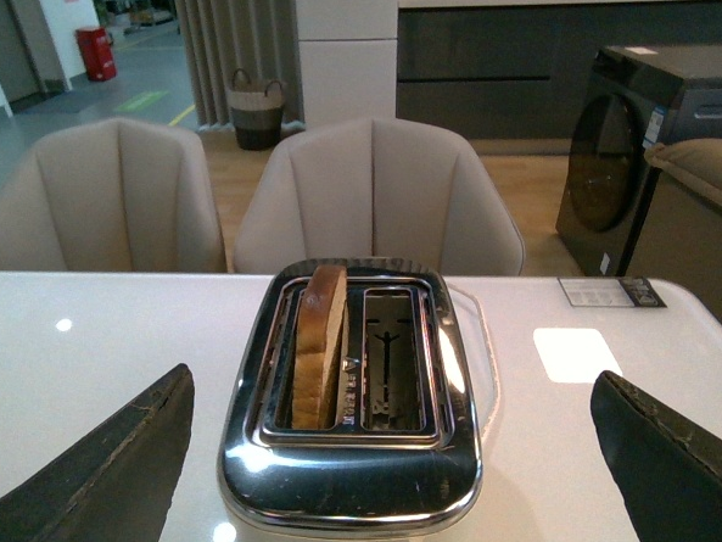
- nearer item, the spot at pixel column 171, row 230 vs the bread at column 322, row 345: bread at column 322, row 345
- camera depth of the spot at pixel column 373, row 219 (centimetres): 92.6
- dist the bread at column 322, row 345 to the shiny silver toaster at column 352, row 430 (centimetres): 5.4
